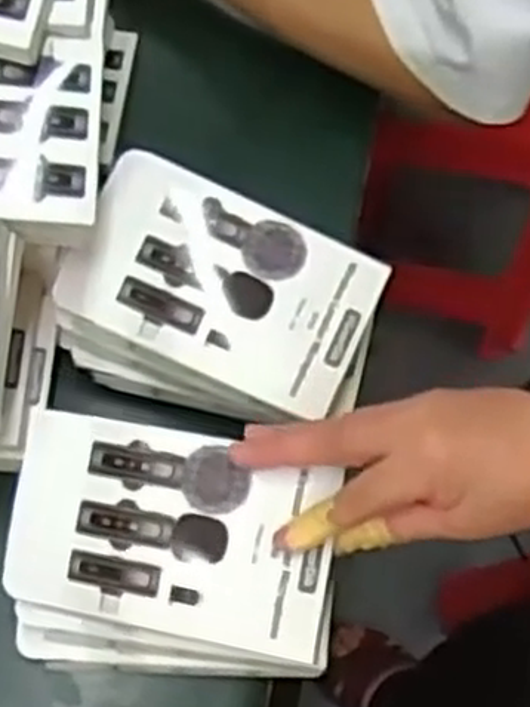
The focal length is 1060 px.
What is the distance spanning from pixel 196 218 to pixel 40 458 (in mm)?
159

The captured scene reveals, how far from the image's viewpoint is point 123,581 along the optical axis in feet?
1.754

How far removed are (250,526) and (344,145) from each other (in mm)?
308

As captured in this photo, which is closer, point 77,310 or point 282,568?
point 282,568

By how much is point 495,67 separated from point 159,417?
0.289 meters

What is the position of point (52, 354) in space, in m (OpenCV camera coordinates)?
(-0.125, 0.001, 0.614)

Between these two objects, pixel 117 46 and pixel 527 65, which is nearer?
pixel 527 65

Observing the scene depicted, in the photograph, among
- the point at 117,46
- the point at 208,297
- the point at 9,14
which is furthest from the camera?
the point at 117,46

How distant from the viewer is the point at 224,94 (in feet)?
2.409

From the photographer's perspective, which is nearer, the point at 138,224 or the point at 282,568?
the point at 282,568

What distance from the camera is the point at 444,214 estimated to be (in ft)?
5.127

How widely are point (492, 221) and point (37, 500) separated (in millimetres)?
1152

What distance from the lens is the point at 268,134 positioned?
73.3 centimetres

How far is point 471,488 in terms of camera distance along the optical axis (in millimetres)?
494

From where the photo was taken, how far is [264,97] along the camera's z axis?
2.439ft

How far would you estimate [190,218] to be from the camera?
594 mm

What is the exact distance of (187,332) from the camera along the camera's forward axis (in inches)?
22.78

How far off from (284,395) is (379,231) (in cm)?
104.8

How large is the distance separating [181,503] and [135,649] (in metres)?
0.090

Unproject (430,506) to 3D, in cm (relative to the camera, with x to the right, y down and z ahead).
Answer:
(7.8, 7.3, 50.5)

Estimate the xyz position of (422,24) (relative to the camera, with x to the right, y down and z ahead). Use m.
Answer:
(0.093, -0.195, 0.637)

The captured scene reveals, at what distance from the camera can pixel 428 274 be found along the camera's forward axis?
52.21 inches

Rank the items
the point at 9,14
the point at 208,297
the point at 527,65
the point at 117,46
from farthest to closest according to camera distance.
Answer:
the point at 117,46 > the point at 527,65 > the point at 208,297 > the point at 9,14
